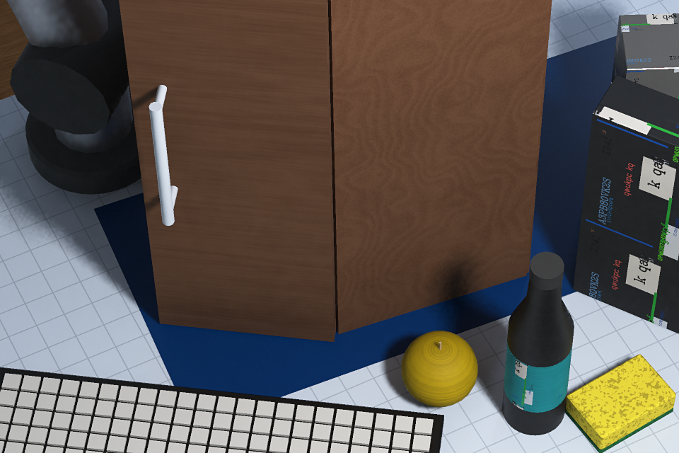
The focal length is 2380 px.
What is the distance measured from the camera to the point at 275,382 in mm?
2298

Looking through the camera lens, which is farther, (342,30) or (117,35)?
(117,35)

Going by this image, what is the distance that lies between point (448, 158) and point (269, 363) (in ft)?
0.96

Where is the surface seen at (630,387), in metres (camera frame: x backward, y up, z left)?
(-2.254, -0.153, -0.276)

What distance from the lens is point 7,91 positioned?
353.1 cm

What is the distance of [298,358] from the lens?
2.31 metres

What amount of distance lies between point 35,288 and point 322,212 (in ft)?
1.19

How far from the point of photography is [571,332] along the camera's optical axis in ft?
7.08

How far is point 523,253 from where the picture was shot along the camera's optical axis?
2340 millimetres

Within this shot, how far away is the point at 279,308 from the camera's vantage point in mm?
2290

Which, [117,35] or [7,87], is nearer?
[117,35]

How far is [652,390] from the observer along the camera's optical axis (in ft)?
7.39

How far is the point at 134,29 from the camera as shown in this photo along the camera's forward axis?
1997 mm

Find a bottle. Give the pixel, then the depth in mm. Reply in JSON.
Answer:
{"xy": [538, 352], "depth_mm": 2149}

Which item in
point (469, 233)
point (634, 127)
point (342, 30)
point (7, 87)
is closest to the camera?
point (342, 30)

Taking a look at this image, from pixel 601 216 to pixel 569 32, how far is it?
14.88 inches

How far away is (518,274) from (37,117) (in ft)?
1.66

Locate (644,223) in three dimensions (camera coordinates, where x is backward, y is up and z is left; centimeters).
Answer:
(-222.5, 0.3, -28.6)
